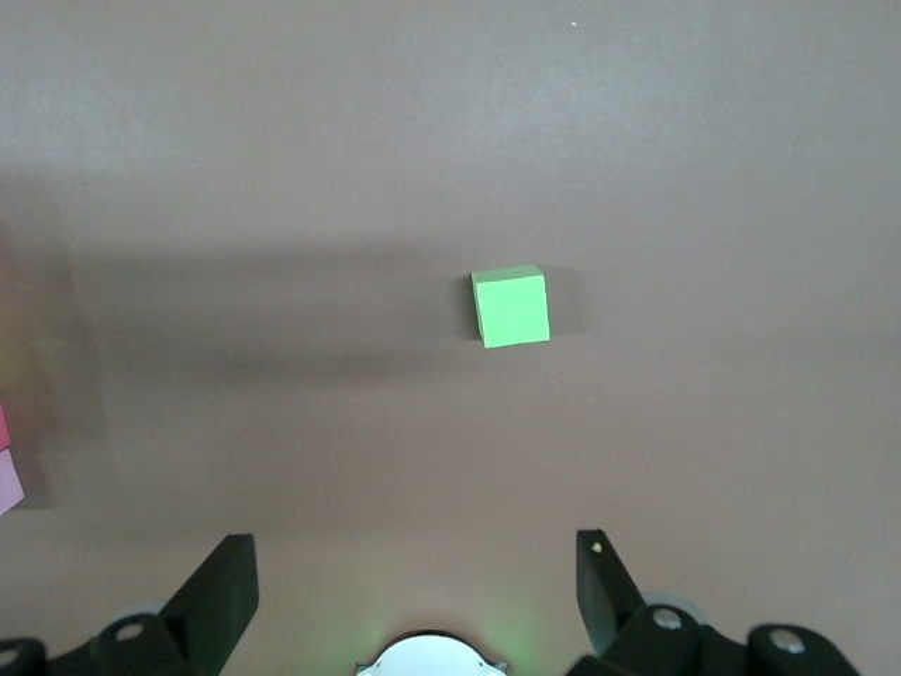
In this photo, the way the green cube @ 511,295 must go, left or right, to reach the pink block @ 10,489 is left.
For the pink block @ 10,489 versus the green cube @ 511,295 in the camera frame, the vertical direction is down.
